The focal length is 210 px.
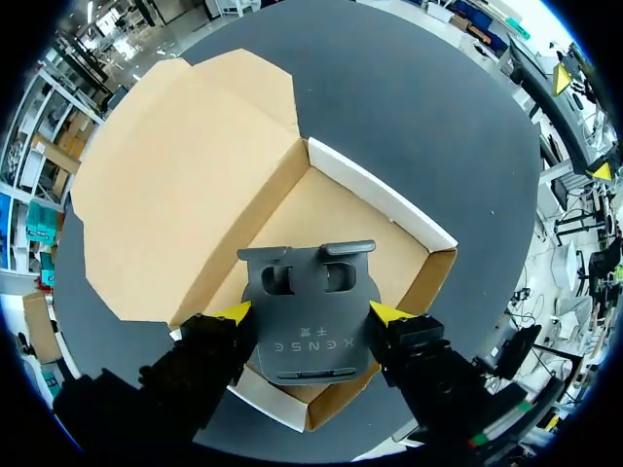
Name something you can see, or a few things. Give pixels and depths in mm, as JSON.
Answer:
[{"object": "dark metal phone stand", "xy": [310, 336], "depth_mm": 86}, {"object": "box floor", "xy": [341, 219], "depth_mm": 170}, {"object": "lid", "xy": [176, 186], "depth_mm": 119}]

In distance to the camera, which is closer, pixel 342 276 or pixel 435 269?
pixel 342 276

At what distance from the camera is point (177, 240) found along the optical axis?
0.399 ft

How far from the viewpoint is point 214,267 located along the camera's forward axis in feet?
0.464

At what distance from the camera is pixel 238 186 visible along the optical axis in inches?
5.19

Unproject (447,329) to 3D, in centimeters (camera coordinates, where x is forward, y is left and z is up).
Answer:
(15.2, -13.1, -9.9)

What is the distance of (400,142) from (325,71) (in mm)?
133

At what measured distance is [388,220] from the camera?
6.60 inches

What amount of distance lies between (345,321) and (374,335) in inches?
0.66

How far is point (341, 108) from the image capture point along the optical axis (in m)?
0.191

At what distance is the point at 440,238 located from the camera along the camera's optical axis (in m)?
0.129

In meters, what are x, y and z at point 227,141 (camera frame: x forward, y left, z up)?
(0.127, 0.060, 0.061)

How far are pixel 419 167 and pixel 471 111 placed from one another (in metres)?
0.161

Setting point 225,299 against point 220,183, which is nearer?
point 220,183

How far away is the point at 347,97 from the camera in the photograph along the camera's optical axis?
19.3 centimetres

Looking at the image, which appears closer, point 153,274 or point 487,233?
point 153,274

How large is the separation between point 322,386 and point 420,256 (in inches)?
5.81

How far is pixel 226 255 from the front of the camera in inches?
5.76
